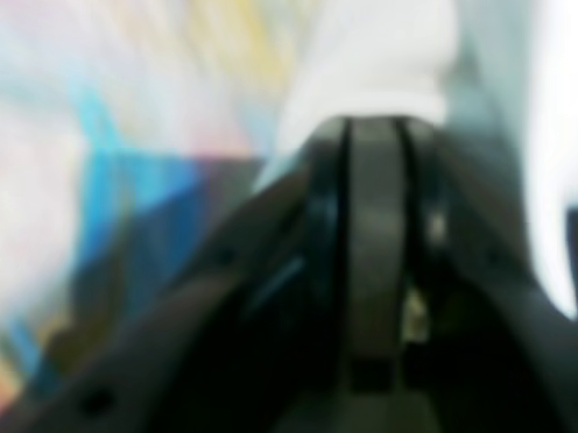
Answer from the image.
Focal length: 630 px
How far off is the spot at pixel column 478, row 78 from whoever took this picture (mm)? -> ~106 mm.
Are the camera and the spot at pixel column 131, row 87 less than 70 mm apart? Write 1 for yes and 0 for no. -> 0
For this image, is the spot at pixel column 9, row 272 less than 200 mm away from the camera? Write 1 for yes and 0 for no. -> 1
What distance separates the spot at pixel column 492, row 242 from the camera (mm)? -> ~86 mm.
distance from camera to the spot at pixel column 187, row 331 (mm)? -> ~74 mm.
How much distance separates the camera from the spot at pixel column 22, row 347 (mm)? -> ~107 mm.
